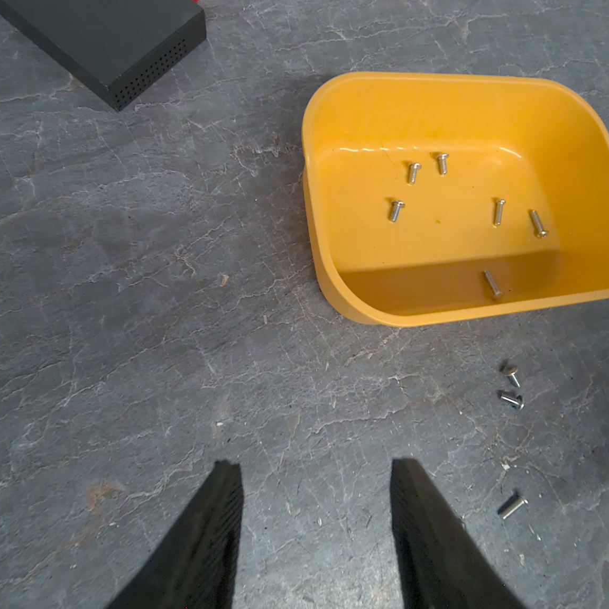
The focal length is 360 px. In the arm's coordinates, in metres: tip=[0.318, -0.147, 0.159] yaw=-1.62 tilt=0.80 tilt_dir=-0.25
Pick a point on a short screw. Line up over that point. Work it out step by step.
Short screw: at (508, 396)
Where the gripper would land: (264, 437)
Offset right in the image ≈ 0.182 m
Offset up in the image ≈ 0.023 m
Image right, in the arm's axes = (cos(yaw), sin(yaw)) = (cos(-1.62), sin(-1.62)) = (-0.049, -0.999)
Image up, in the arm's axes = (-sin(yaw), cos(yaw)) = (0.999, -0.049)
Move = offset right × image right + offset up × image up = 0.182 × (-0.049, -0.999) + 0.023 × (0.999, -0.049) = (0.014, -0.183) m
New position = tip + move = (0.318, -0.147) + (0.014, -0.183) = (0.332, -0.330) m
Length of the move = √(0.014² + (-0.183)²) = 0.184 m
Lined up to begin with (within 0.02 m)? 0.184 ≥ 0.02, so no
